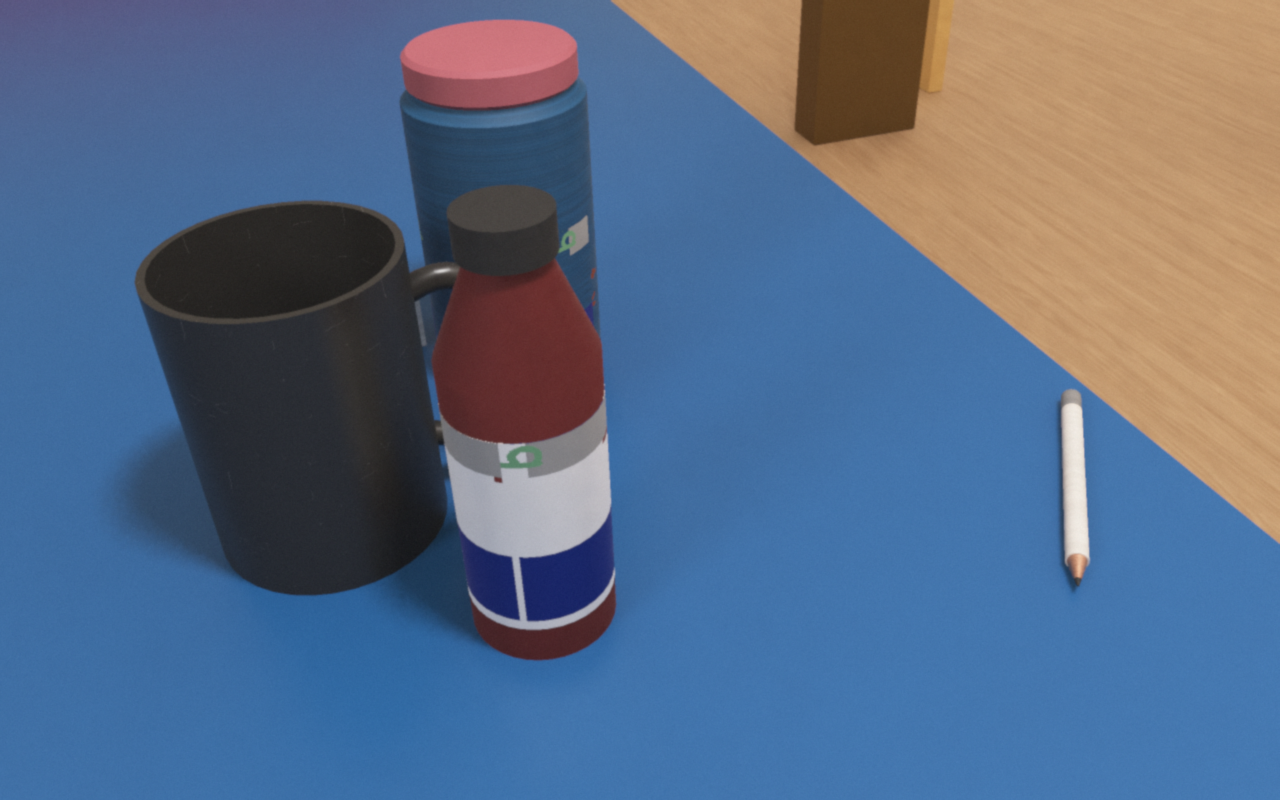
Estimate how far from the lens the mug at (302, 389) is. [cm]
34.6 cm.
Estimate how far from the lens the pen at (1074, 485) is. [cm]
42.1 cm.
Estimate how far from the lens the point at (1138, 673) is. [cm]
35.6 cm.
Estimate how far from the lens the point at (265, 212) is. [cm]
39.7 cm.
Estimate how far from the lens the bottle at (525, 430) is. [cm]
31.2 cm.
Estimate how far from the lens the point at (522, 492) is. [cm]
32.5 cm.
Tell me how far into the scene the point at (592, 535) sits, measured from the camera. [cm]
34.8 cm.
